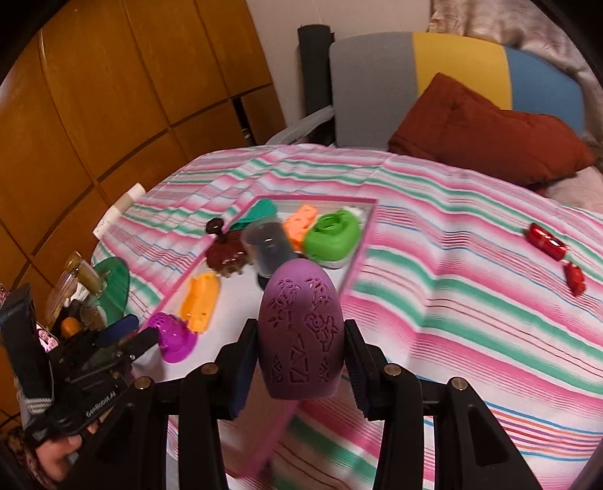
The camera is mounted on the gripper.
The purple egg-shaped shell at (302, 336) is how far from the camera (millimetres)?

Roughly 100 mm.

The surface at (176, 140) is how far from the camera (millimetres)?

Roughly 781 mm.

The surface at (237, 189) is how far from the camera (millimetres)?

Roughly 435 mm.

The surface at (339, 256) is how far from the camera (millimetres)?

Roughly 215 mm.

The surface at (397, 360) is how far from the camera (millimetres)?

Roughly 166 mm.

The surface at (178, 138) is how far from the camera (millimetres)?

Roughly 785 mm.

